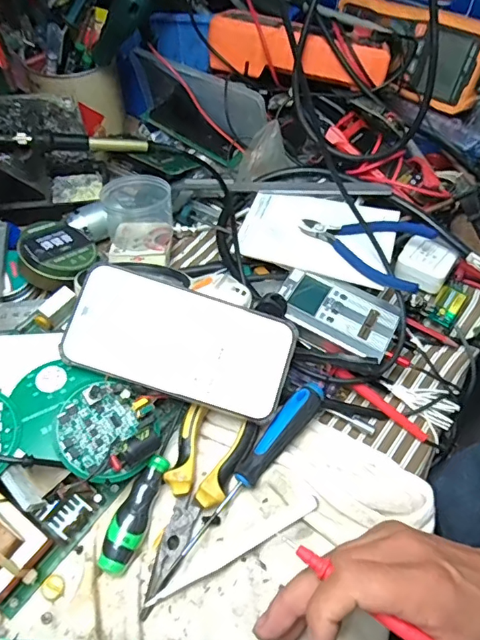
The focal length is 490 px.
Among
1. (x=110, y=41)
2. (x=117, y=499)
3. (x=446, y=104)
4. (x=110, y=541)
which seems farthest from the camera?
(x=446, y=104)

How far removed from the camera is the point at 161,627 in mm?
314

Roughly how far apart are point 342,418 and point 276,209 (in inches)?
8.30

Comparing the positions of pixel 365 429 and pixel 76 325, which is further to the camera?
pixel 365 429

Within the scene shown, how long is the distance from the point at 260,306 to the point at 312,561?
18.2 cm

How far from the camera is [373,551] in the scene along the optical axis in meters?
0.273

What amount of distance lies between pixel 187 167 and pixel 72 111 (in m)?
0.126

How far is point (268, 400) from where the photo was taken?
0.362 meters

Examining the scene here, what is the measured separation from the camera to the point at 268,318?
37.4 centimetres

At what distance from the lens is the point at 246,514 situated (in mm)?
346

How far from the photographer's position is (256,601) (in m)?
0.318

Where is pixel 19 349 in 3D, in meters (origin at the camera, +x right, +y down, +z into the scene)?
(-0.165, 0.022, 0.369)

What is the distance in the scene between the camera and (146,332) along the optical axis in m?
0.364

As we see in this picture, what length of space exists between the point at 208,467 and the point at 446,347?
23.8 cm

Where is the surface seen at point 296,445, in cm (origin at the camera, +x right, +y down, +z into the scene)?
(4.3, 9.6, 37.8)

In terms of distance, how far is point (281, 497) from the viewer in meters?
0.349

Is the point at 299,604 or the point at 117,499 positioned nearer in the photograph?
the point at 299,604

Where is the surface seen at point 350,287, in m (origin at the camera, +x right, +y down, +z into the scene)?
(0.098, -0.029, 0.437)

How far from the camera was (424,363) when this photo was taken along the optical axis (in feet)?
1.377

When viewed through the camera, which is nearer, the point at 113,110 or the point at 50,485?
the point at 50,485

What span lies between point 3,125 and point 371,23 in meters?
0.399

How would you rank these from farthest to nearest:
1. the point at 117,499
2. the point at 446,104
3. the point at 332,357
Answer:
1. the point at 446,104
2. the point at 332,357
3. the point at 117,499

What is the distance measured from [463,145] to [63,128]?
0.418 meters
